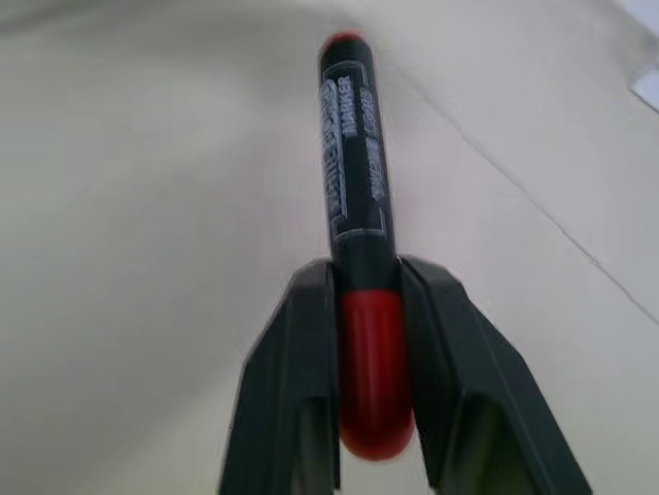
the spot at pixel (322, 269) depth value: 9 cm
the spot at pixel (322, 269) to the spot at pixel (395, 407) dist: 3 cm
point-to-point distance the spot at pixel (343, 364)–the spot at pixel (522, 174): 23 cm
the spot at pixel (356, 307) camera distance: 8 cm
